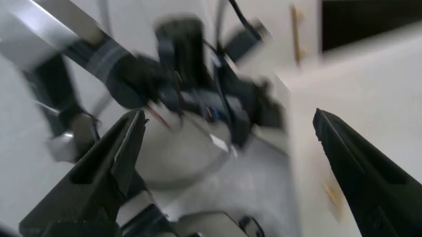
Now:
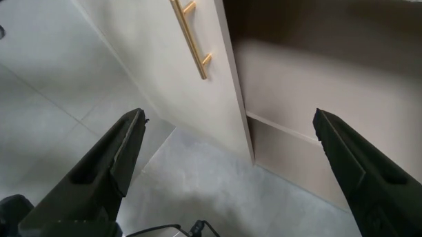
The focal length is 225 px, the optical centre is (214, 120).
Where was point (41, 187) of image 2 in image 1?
[148, 142]
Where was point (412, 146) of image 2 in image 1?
out of view
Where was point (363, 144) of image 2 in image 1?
on the gripper
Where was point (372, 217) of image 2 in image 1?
on the gripper
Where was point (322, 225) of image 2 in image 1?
hidden
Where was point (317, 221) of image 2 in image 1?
hidden
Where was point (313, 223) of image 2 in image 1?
hidden
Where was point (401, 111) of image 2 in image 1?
out of view
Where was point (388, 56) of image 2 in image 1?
out of view
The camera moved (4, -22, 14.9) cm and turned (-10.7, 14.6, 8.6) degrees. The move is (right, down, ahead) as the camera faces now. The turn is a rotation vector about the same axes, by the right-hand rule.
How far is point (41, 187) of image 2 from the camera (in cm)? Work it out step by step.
In image 1: (148, 142)
Lens distortion: small
Corrected for the turn = (148, 142) rotated by (10.7, -14.6, -8.6) degrees = (81, 115)
Disparity in y = 115 - 187 = -72 px
Pixels from centre = 115 - 120 = -5 px
Depth = (focal length × move down - pixels from centre × move ahead) / disparity = (225 × (-22) - (-5) × 14.9) / (-72) = (-4950 - (-74.5)) / (-72) = -4875.5 / (-72) = 67.7 cm
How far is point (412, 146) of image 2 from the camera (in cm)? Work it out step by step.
In image 1: out of view, so can't triangulate
Depth by eye ≈ 41.0 cm
